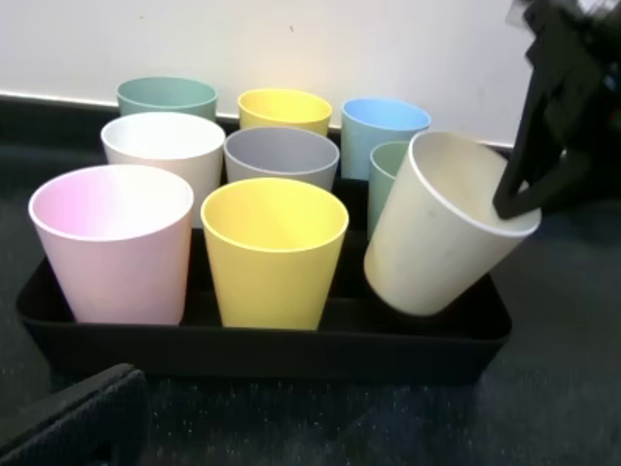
Prompt: Which side of the image is free of the white cup located at [165, 141], left or right?
Response: right

Prompt: With the origin at the yellow cup located at [273, 218] and x increasing to the right in the image, is the white cup located at [165, 141]'s x coordinate negative or positive?
Response: negative

